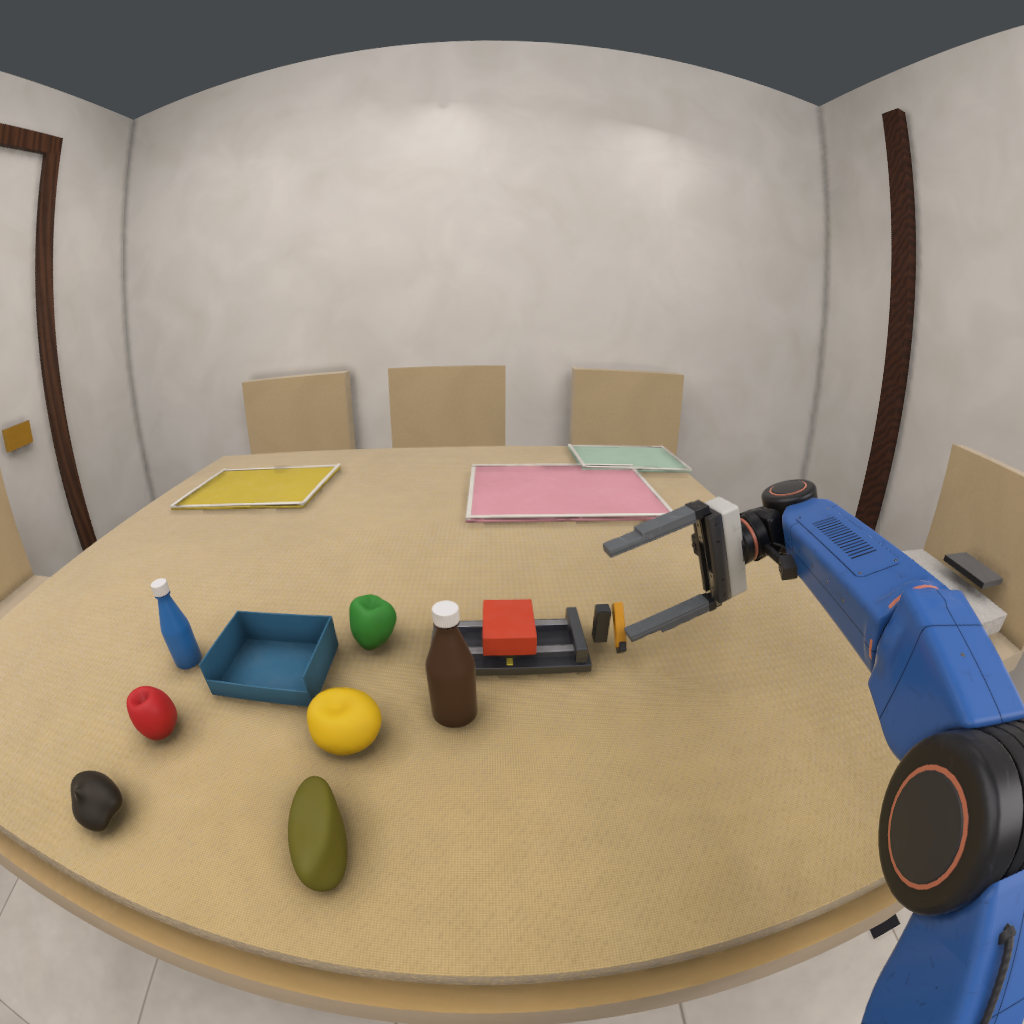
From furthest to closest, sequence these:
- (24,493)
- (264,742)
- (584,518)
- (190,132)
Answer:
1. (190,132)
2. (24,493)
3. (584,518)
4. (264,742)

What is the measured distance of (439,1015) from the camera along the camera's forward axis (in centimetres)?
24.6

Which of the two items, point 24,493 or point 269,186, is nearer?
point 24,493

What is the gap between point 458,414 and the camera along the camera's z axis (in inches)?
86.30

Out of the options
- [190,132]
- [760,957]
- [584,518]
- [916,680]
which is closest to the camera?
[916,680]

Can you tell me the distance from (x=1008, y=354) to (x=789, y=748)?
173.9 cm

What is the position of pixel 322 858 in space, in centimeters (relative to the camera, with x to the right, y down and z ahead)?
(-16.3, 29.8, 30.3)

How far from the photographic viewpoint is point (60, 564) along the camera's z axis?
1476 mm

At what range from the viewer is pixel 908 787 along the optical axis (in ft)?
0.596

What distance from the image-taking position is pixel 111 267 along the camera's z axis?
1.623m

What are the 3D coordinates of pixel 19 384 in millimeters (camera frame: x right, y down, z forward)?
(-2138, -553, 1162)

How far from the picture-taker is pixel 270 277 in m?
1.863

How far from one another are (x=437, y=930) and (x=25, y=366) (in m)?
2.472

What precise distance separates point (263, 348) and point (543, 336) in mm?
1378

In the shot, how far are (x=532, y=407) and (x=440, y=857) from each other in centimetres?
202.4

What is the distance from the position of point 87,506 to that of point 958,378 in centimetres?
398.1

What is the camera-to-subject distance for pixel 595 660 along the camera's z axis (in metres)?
0.626

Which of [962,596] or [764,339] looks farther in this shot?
[764,339]

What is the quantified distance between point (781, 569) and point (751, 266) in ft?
6.985

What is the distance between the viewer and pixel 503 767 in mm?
458

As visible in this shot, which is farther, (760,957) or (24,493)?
(24,493)

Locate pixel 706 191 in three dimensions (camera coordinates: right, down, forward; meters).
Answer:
(0.952, -1.568, 1.780)

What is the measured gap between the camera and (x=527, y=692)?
1.869 ft
